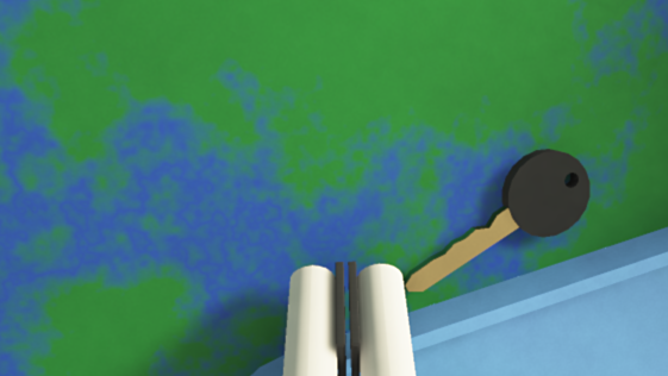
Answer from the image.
<question>distance from camera to the key @ <523, 208>, in m? Number only.</question>
<answer>0.141</answer>
<question>Let me know the depth of the spot at pixel <207, 201>. Give it in m. Number only.</question>
<answer>0.131</answer>
<question>From the camera's point of view, is the spot at pixel <369, 142> more than 0.08 meters away? Yes or no?</question>
<answer>yes</answer>
<question>Say how far the spot at pixel <132, 11> is from the key @ <523, 208>. Give it in m. Number only.</question>
<answer>0.105</answer>
<question>distance from the spot at pixel <413, 110> to the spot at pixel <117, 62>, in m? Number only.</question>
<answer>0.069</answer>
<question>What depth does the camera see the spot at pixel <132, 11> at, in m? Number only.</question>
<answer>0.120</answer>
<question>What's the camera's distance to the spot at pixel <117, 62>, in m? Number only.</question>
<answer>0.121</answer>
